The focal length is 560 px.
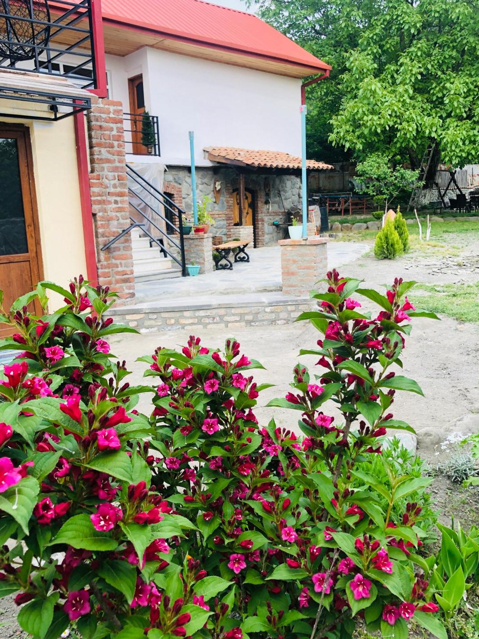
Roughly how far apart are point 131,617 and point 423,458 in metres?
2.50

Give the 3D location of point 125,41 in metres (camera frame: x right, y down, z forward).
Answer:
(-2.57, -6.24, 12.54)

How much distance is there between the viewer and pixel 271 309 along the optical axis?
7.85 m

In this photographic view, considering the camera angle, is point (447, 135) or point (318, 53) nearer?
point (447, 135)

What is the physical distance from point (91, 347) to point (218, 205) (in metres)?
13.9

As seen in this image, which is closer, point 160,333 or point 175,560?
point 175,560

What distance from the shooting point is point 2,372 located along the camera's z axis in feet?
4.74

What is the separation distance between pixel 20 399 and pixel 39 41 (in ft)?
27.0

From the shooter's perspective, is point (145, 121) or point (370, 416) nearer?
point (370, 416)

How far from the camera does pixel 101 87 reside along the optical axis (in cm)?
707

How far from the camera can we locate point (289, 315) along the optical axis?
25.7 ft

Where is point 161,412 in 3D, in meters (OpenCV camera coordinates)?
(-0.27, 0.32, 1.91)

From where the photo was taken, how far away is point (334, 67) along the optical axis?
24.2 meters

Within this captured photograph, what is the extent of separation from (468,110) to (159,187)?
44.3 feet

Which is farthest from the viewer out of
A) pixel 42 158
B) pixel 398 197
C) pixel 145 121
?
pixel 398 197

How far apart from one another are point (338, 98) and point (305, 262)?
20.1 meters

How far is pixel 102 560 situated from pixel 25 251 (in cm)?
655

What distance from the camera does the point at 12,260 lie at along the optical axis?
22.8 ft

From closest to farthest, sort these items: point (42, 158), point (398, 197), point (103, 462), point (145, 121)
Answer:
point (103, 462) → point (42, 158) → point (145, 121) → point (398, 197)

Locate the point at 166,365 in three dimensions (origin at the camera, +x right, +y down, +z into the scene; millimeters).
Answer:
(-257, 161, 1962)

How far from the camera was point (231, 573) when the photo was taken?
1632 mm

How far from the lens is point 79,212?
23.9ft

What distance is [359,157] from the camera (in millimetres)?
23524
